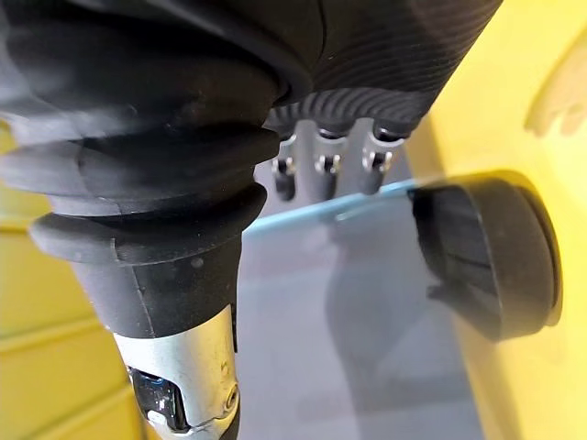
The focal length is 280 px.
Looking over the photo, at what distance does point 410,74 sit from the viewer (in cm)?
8.5

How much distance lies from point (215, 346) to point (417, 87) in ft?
0.35

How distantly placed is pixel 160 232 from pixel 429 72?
9.0 centimetres

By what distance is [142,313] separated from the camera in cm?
7.7

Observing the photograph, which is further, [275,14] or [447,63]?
[447,63]

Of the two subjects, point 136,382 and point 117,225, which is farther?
point 136,382

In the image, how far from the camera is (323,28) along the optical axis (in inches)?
2.40

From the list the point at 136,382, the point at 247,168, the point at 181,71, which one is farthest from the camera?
the point at 136,382

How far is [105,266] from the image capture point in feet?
0.21

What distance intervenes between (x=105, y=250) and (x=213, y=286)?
29 mm

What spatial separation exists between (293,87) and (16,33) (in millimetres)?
50

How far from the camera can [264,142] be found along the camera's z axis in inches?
2.69

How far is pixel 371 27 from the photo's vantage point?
2.59 inches

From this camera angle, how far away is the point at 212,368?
0.10 meters

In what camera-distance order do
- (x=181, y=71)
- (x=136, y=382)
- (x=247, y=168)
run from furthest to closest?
(x=136, y=382), (x=247, y=168), (x=181, y=71)

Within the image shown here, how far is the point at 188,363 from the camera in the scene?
0.290 ft

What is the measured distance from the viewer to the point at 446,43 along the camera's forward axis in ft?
0.25

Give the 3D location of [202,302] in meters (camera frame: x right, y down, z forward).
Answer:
(-0.024, 0.021, 0.081)

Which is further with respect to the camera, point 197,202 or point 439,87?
point 439,87

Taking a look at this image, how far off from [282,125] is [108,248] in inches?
3.07

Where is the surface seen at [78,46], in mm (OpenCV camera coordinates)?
(-30, -27, 39)

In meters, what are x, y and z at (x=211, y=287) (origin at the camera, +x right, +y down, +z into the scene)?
(-0.021, 0.016, 0.080)
